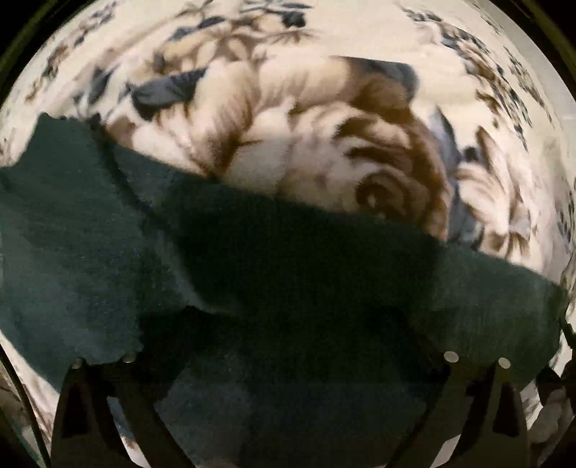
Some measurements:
The scene depth at point (x=468, y=143) is 91 millimeters.
